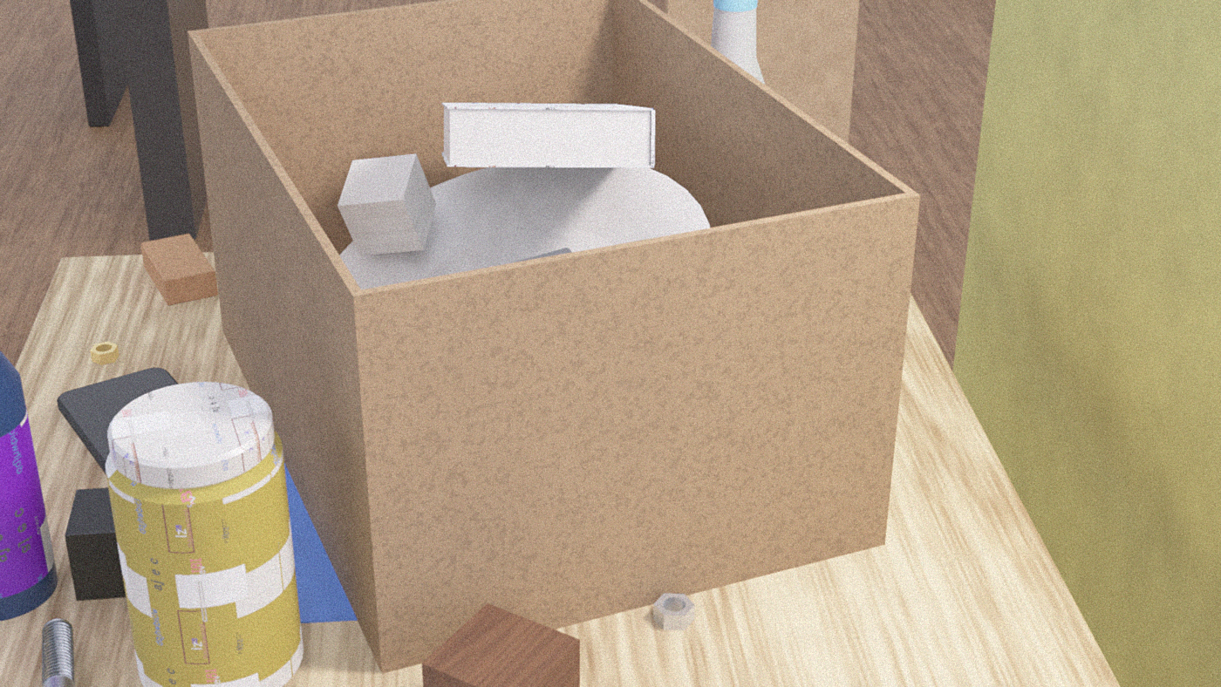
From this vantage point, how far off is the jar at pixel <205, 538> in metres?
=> Roughly 0.806 m.
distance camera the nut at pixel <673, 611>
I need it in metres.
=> Roughly 0.922 m.
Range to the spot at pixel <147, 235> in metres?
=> Roughly 3.172 m.
